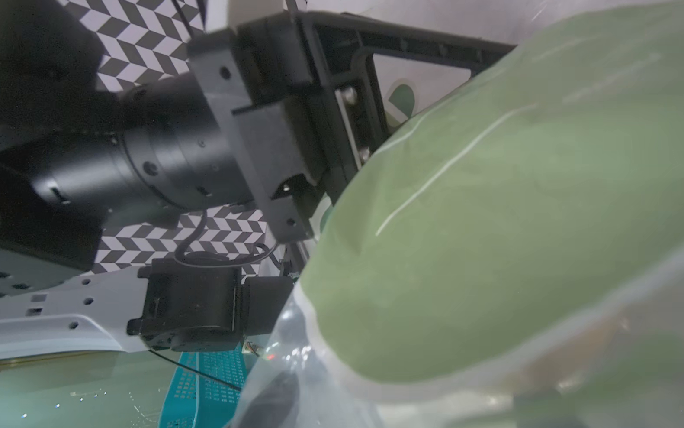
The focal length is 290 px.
[request] How far into the scene is point x=221, y=332, counting from the camera?
[reply] Looks like 30.2 centimeters.
[request] Looking at this photo, is point x=221, y=34 farther from the camera than point x=186, y=260? Yes or no?
[reply] No
[request] Which has more distance from the camera: point x=268, y=167 or point x=78, y=344?
[reply] Point x=78, y=344.
[request] what is distance of point x=76, y=68 to the camera
[reply] It's about 13.0 centimeters away.
[request] Can you tell how far point x=258, y=79 is from the camera?
[reply] About 9.7 centimeters from the camera.
